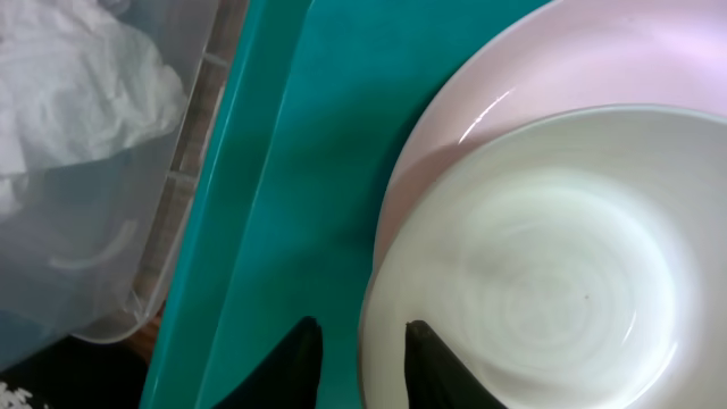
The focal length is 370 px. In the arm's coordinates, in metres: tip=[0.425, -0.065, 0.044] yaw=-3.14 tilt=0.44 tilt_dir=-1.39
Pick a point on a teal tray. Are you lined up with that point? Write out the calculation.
Teal tray: at (344, 64)
Spot straight below the gripper: (363, 323)
Error right in the image ≈ -0.011 m
Error up in the image ≈ 0.085 m
Image right, in the arm's axes = (cos(yaw), sin(yaw)) = (cos(-3.14), sin(-3.14)) = (-1.000, -0.002)
Image up, in the arm's axes = (-sin(yaw), cos(yaw)) = (0.002, -1.000)
Move = error right × image right + error up × image up = -0.011 × (-1.000, -0.002) + 0.085 × (0.002, -1.000) = (0.011, -0.085) m
New position = tip + move = (0.425, -0.065) + (0.011, -0.085) = (0.436, -0.150) m
Distance to move = √(0.011² + (-0.085)²) = 0.086 m
Lined up (within 0.02 m)? 0.086 ≥ 0.02, so no
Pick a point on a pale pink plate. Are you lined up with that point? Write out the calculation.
Pale pink plate: at (594, 52)
Spot straight below the gripper: (363, 323)
Error right in the image ≈ 0.071 m
Error up in the image ≈ 0.083 m
Image right, in the arm's axes = (cos(yaw), sin(yaw)) = (cos(-3.14), sin(-3.14)) = (-1.000, -0.002)
Image up, in the arm's axes = (-sin(yaw), cos(yaw)) = (0.002, -1.000)
Move = error right × image right + error up × image up = 0.071 × (-1.000, -0.002) + 0.083 × (0.002, -1.000) = (-0.071, -0.083) m
New position = tip + move = (0.425, -0.065) + (-0.071, -0.083) = (0.354, -0.148) m
Distance to move = √((-0.071)² + (-0.083)²) = 0.109 m
Lined up (within 0.02 m)? 0.109 ≥ 0.02, so no
